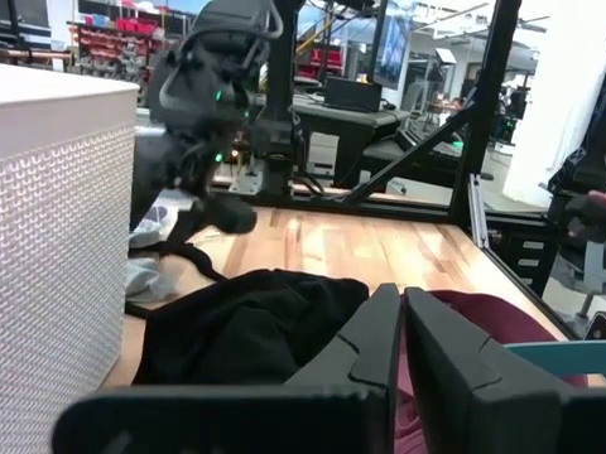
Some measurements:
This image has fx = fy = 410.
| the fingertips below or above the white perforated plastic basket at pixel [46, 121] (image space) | Below |
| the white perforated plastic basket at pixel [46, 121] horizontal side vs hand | Left |
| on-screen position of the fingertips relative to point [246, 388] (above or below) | Above |
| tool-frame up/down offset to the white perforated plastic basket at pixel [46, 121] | Up: 4.0 cm |
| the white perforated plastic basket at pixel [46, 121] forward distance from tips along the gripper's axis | 9.5 cm |
